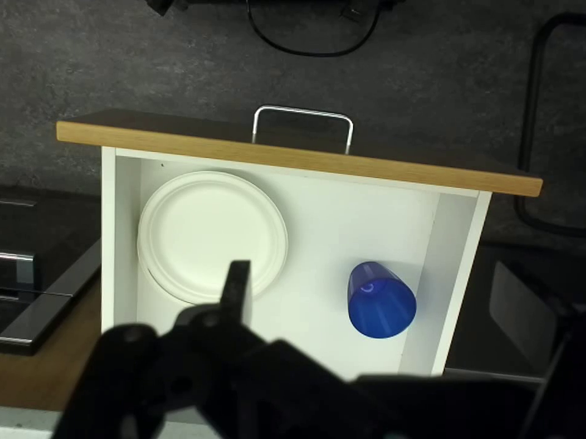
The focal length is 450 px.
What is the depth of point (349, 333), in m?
0.60
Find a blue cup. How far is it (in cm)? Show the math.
Position in the image: (382, 305)
Edge pixels: (354, 327), (398, 278)
Apparent span = sqrt((398 - 354)^2 + (327 - 278)^2) = 66 px
Real span: about 7.7 cm
Distance = focal length * real span / apparent span = 450 * 7.7 / 66 = 52.5 cm
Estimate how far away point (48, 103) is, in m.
1.23
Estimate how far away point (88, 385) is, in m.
0.09
